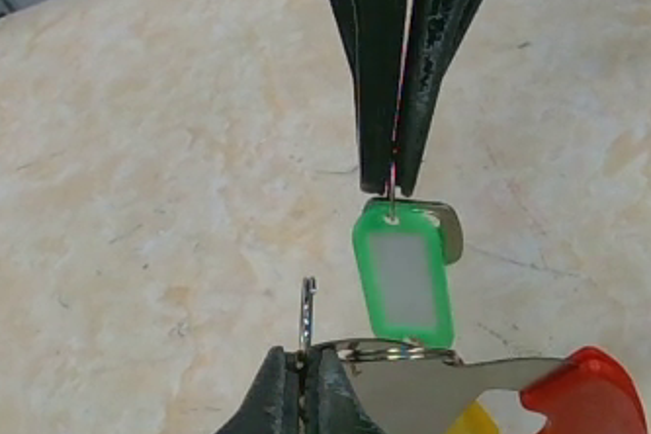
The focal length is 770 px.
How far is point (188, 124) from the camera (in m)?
0.523
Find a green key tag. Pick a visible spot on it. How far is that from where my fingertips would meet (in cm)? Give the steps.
Where the fingertips would meet: pixel (306, 371), depth ≈ 14.9 cm
Green key tag: pixel (397, 241), depth ≈ 17.8 cm
Forward = object depth − fingertip depth = 17.8 − 14.9 = 2.9 cm
Right of the fingertips ≈ 2.1 cm
Down from the fingertips ≈ -2.6 cm
Total distance = √(forward² + right² + down²) = √(2.9² + 2.1² + (-2.6)²) = 4.4 cm
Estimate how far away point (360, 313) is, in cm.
35.7
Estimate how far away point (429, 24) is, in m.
0.149
